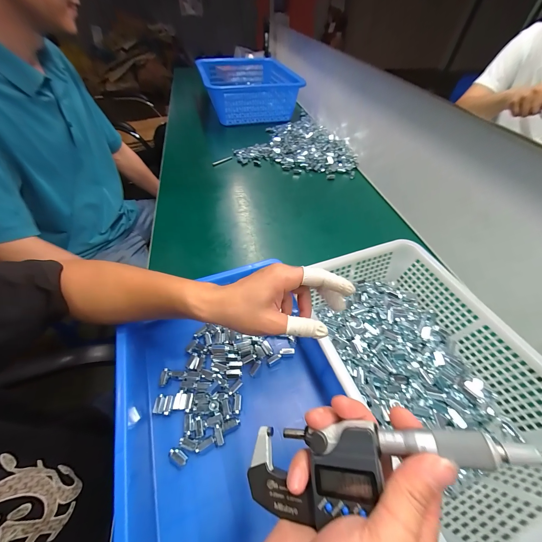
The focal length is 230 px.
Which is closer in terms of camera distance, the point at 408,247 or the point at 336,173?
the point at 408,247

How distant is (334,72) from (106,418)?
1157mm

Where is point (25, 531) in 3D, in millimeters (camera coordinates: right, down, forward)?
(-222, 236, 212)

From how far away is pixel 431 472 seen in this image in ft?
0.405

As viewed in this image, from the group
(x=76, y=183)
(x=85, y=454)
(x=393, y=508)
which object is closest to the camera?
(x=393, y=508)

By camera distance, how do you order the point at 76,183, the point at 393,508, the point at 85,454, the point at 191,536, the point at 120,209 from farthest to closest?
the point at 120,209
the point at 76,183
the point at 85,454
the point at 191,536
the point at 393,508

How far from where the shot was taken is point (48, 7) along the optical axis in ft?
1.322

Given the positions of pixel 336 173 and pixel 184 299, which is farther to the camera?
pixel 336 173

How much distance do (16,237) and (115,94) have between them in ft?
5.383

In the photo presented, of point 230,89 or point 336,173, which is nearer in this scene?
point 336,173

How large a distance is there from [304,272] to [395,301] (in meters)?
0.225

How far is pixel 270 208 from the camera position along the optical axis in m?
0.579

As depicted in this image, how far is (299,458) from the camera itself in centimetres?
15.9

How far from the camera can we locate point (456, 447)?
13.0cm

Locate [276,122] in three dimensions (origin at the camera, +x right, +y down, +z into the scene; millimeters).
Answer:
(22, -564, 894)

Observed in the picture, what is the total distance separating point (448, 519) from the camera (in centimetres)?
22.6

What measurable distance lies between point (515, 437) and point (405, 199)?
1.444 ft

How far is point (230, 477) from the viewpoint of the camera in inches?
10.27

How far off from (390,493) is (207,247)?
0.450 meters

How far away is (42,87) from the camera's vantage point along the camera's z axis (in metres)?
0.457

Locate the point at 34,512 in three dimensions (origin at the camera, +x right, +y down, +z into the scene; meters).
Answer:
(-0.216, 0.221, 0.215)

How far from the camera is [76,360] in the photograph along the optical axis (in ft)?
1.535

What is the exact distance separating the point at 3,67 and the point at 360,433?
73.6cm
